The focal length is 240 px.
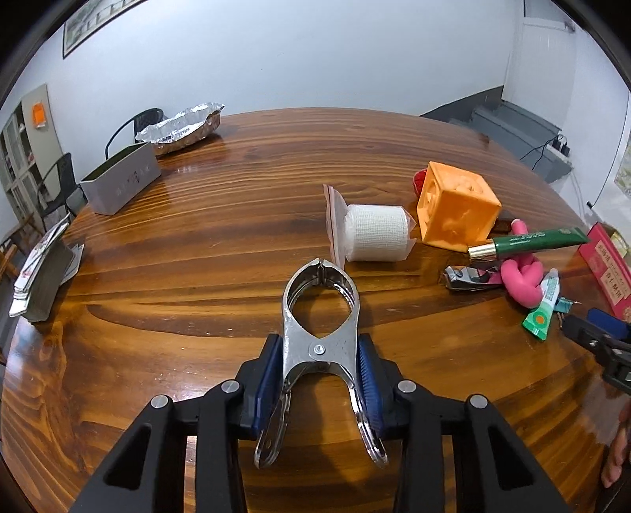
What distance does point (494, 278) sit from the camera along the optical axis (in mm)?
154

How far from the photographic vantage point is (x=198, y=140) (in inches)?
13.79

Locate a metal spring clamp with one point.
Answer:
(320, 336)

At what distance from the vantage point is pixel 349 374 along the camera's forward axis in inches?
3.95

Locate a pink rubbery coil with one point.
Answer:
(520, 280)

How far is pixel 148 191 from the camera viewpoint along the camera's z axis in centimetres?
25.4

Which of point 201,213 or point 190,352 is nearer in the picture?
point 190,352

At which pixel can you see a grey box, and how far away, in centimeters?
(122, 184), 22.3 centimeters

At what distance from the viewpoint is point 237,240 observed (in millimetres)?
186

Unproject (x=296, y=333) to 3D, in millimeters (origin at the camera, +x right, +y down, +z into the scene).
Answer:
(-11, 26, 113)

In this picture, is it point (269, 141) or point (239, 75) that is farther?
point (239, 75)

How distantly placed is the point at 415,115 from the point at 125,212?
6.313 ft

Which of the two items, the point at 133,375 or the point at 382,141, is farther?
the point at 382,141

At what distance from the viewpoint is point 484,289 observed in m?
0.152

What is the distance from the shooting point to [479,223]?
0.515ft

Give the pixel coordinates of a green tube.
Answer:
(532, 241)

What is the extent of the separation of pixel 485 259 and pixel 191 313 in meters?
0.218

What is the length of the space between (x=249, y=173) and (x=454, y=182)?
0.733 feet

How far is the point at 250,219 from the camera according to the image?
0.204 metres

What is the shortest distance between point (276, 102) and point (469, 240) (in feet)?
5.782

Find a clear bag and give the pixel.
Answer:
(372, 233)

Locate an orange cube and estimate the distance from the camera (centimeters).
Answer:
(457, 213), 15.7 centimeters

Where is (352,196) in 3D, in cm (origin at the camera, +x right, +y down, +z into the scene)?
(3.3, -8.0, 22.8)
